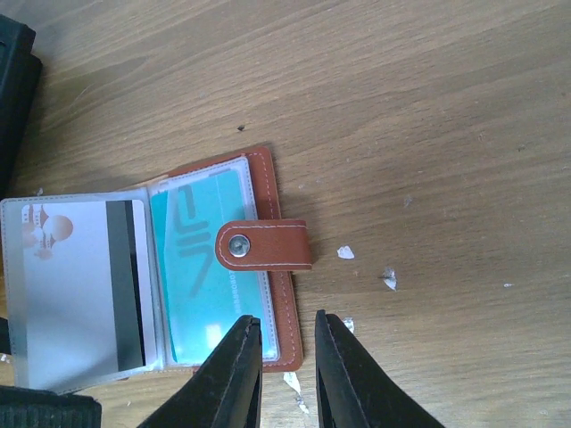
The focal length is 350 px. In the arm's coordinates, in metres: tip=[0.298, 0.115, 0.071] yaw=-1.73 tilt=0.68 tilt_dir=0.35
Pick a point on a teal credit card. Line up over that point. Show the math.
Teal credit card: at (199, 285)
Spot straight below the gripper: (340, 306)
Offset right in the picture: about -0.066 m
Offset up in the picture: about 0.008 m
Picture right, in the arm's axes = (cos(yaw), sin(yaw)) = (cos(-1.73), sin(-1.73)) = (-0.159, -0.987)
Picture up, in the arm's axes = (-sin(yaw), cos(yaw)) = (0.987, -0.159)
Move = offset right * picture right + offset up * picture up = -0.066 * (-0.159, -0.987) + 0.008 * (0.987, -0.159) = (0.018, 0.064) m
Target = tip + move = (0.298, 0.115) + (0.018, 0.064) = (0.316, 0.179) m
Distance to move = sqrt(0.018^2 + 0.064^2) = 0.066 m
Lined up already (within 0.02 m)? 0.066 >= 0.02, so no
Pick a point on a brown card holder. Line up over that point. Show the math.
Brown card holder: at (284, 314)
Spot straight below the gripper: (340, 306)
Offset right in the picture: about -0.024 m
Offset up in the picture: about -0.004 m
Picture right, in the arm's axes = (cos(yaw), sin(yaw)) = (cos(-1.73), sin(-1.73)) = (-0.159, -0.987)
Picture up, in the arm's axes = (-sin(yaw), cos(yaw)) = (0.987, -0.159)
Move = offset right * picture right + offset up * picture up = -0.024 * (-0.159, -0.987) + (-0.004) * (0.987, -0.159) = (0.000, 0.024) m
Target = tip + move = (0.298, 0.115) + (0.000, 0.024) = (0.298, 0.139) m
Distance to move = sqrt(0.000^2 + 0.024^2) = 0.024 m
Lined up already (within 0.02 m)? 0.024 >= 0.02, so no
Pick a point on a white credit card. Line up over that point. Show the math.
White credit card: at (71, 295)
Spot straight below the gripper: (340, 306)
Offset right in the picture: about -0.122 m
Offset up in the picture: about 0.004 m
Picture right, in the arm's axes = (cos(yaw), sin(yaw)) = (cos(-1.73), sin(-1.73)) = (-0.159, -0.987)
Picture up, in the arm's axes = (-sin(yaw), cos(yaw)) = (0.987, -0.159)
Move = offset right * picture right + offset up * picture up = -0.122 * (-0.159, -0.987) + 0.004 * (0.987, -0.159) = (0.023, 0.120) m
Target = tip + move = (0.298, 0.115) + (0.023, 0.120) = (0.321, 0.235) m
Distance to move = sqrt(0.023^2 + 0.120^2) = 0.122 m
Lined up already (within 0.02 m)? 0.122 >= 0.02, so no
